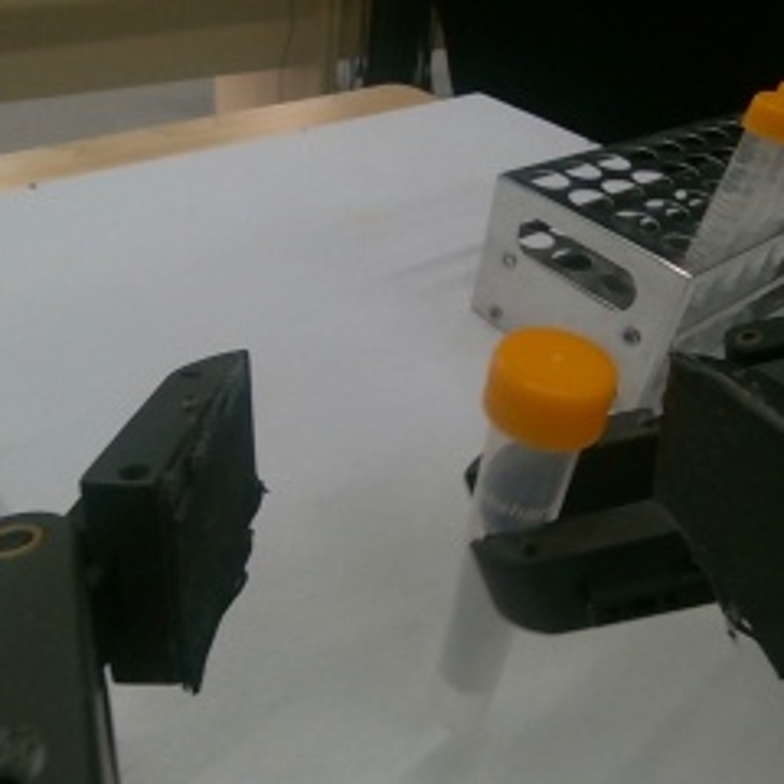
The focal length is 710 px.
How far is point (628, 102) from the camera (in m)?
1.202
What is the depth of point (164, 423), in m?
0.082
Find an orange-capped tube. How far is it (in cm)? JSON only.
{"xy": [550, 377], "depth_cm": 11.5}
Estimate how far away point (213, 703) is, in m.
0.199
